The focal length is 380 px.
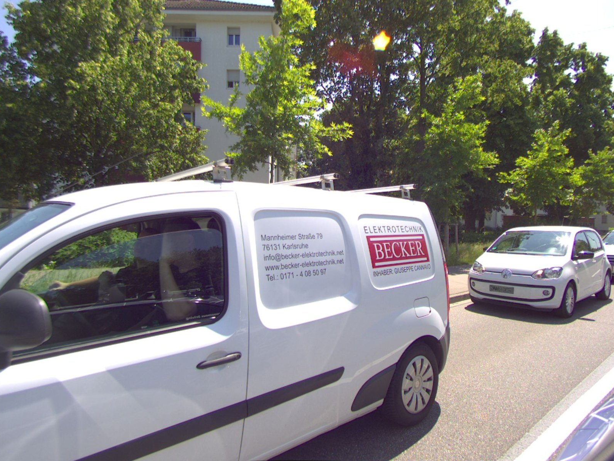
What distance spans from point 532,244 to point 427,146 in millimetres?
6335

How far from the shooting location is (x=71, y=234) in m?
1.56

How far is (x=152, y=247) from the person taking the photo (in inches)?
68.6

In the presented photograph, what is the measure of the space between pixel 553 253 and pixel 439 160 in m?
7.51

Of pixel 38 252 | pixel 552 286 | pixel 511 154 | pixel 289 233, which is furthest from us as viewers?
pixel 511 154

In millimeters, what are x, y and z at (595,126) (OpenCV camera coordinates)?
(22950, -7969, 30978)

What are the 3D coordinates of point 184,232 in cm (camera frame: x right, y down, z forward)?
(-60, 1, 185)

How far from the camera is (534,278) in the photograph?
6.33 m

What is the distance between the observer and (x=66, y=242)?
1532mm

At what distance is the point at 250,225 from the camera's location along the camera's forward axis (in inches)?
82.7

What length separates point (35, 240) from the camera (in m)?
1.46

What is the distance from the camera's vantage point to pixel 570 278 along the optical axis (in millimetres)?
6272

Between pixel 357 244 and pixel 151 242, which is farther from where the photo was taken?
pixel 357 244

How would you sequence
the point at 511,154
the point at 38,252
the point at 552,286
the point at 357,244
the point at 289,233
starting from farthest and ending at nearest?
the point at 511,154, the point at 552,286, the point at 357,244, the point at 289,233, the point at 38,252

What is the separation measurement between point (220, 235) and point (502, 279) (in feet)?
20.4

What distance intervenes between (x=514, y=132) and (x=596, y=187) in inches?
248

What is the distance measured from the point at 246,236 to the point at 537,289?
595 centimetres

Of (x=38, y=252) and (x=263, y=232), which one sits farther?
(x=263, y=232)

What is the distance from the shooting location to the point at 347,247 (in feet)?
8.37

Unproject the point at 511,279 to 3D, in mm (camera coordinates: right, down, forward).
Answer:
(3528, 805, 6692)

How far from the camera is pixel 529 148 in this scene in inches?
932

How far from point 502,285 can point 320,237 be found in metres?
5.48

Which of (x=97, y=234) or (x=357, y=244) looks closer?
(x=97, y=234)
